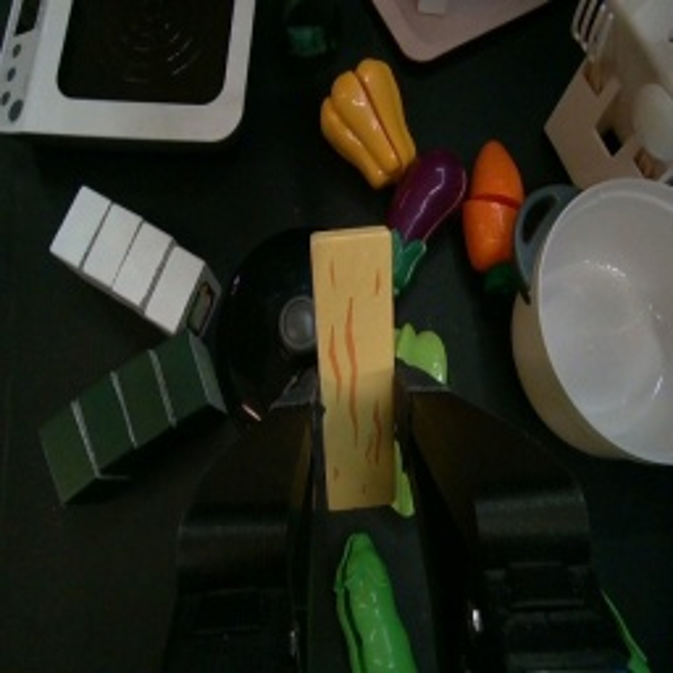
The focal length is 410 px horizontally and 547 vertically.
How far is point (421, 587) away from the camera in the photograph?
0.766ft

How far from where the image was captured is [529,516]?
7.1 centimetres

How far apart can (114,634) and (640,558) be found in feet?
0.987

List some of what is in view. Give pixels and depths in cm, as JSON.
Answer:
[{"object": "flat yellow block", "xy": [350, 364], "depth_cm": 12.5}]

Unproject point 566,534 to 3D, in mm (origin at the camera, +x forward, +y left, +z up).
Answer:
(71, -39, -26)

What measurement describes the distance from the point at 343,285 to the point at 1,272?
284 mm

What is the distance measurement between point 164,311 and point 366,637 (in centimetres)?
17.0

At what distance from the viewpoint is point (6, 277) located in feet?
0.917

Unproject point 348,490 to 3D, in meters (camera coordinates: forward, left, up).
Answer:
(0.134, -0.003, -0.038)

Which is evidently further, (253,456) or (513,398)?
(513,398)

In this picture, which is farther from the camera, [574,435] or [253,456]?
[574,435]

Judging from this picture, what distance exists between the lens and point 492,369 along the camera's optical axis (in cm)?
26.0

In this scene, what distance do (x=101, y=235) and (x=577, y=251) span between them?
0.289m

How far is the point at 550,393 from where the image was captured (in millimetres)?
210

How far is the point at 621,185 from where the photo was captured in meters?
0.221

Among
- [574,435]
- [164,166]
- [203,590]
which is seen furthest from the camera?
[164,166]

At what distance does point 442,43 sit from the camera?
30.0 cm

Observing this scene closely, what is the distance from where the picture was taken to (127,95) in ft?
0.893
